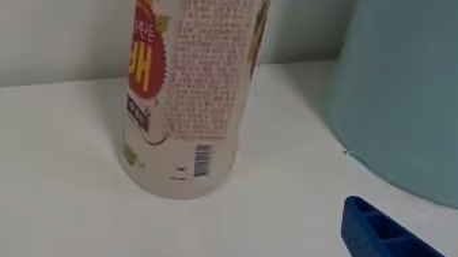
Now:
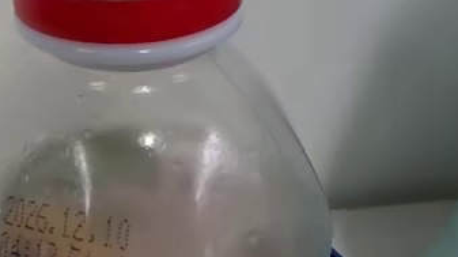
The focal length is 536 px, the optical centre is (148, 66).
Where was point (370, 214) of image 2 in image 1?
[304, 63]
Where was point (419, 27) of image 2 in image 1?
out of view
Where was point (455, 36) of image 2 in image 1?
out of view
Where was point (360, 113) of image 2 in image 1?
out of view
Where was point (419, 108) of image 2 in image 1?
out of view
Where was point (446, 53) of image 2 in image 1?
out of view
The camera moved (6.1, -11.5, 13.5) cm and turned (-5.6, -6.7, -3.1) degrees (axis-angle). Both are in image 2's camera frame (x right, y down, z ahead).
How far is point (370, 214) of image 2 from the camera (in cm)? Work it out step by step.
Same point in image 1: (304, 63)
Lens distortion: small
With the camera's turn undone = (304, 63) rotated by (5.6, 6.7, 3.1) degrees = (377, 20)
Disparity in y = 20 - 214 = -194 px
Pixels from centre = 20 - 66 = -46 px
Depth = (focal length * move down - pixels from centre * move ahead) / disparity = (536 * (-11.5) - (-46) * 13.5) / (-194) = (-6164 - (-621)) / (-194) = -5543 / (-194) = 28.6 cm
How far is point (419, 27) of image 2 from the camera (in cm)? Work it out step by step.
Same point in image 1: out of view, so can't triangulate
Estimated depth ~ 21.1 cm
